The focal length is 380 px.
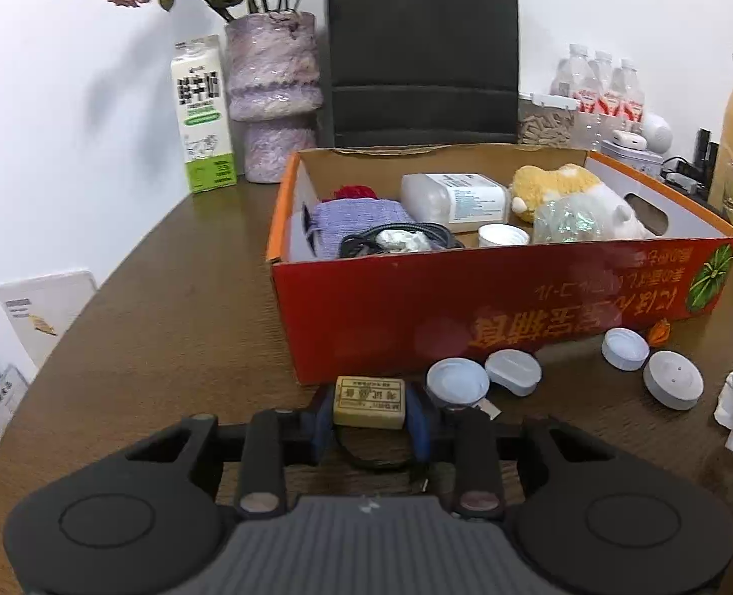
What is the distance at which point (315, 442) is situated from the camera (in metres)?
0.097

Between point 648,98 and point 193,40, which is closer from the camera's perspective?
point 193,40

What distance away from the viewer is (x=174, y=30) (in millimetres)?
440

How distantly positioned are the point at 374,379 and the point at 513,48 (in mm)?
477

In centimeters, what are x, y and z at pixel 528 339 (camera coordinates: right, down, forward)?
(8.5, 2.2, 18.4)

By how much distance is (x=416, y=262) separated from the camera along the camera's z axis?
147 mm

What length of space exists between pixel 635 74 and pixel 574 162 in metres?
0.391

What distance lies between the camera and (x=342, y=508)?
0.057m

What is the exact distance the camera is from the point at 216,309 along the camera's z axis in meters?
0.248

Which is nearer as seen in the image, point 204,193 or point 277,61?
point 277,61

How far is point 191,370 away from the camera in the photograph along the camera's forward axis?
19.9cm

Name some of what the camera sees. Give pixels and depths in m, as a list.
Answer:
- small yellowish eraser block (370, 401): 0.157 m
- milk carton (203, 115): 0.445 m
- red cardboard box (474, 310): 0.165 m

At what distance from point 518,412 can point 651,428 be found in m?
0.076

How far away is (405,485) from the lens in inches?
5.41

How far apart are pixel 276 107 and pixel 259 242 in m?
0.212

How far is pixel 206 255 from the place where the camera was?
0.323 meters

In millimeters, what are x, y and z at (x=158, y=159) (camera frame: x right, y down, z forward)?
(-371, -247, 561)

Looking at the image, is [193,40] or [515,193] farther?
[193,40]
